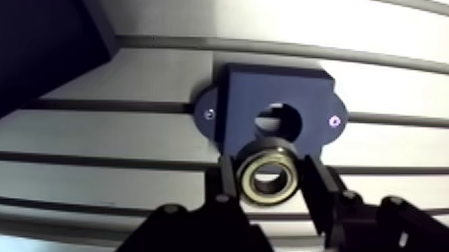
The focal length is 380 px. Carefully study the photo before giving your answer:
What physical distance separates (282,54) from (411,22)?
0.110 meters

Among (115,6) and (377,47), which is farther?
(377,47)

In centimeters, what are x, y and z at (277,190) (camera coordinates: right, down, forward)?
(2.6, 3.1, 17.8)

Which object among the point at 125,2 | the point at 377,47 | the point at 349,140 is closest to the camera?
the point at 125,2

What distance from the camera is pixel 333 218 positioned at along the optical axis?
0.131m

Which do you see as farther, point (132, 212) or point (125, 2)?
point (132, 212)

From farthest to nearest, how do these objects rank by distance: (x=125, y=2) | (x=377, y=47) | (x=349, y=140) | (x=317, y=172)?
1. (x=349, y=140)
2. (x=377, y=47)
3. (x=125, y=2)
4. (x=317, y=172)

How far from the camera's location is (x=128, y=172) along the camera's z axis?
0.302 metres

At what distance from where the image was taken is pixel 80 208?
0.318 metres

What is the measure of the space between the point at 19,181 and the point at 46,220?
4.7 centimetres

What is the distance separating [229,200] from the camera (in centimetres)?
13.4

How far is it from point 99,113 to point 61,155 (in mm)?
52

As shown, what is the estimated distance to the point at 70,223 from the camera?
322 mm

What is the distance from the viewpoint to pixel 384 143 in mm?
307

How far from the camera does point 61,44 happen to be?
249 mm

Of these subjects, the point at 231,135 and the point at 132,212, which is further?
the point at 132,212

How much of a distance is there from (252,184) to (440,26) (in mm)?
219

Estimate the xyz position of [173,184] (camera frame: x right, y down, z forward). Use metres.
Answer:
(-0.042, 0.049, 0.309)

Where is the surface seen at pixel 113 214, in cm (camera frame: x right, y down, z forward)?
(-9.9, 7.9, 32.1)

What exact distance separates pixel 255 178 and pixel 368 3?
0.168 m

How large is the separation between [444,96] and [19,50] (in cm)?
35.1

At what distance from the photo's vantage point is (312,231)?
34.3 cm

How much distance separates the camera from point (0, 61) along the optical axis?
249 mm
